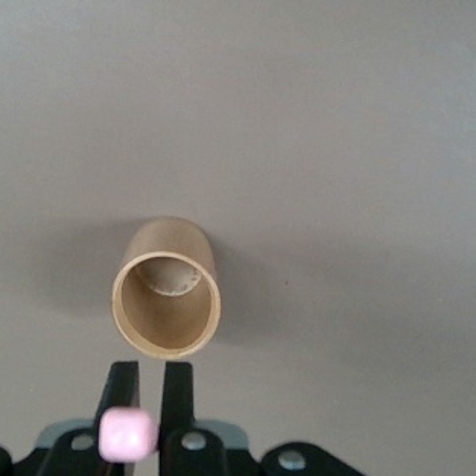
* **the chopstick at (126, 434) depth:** 5 inches
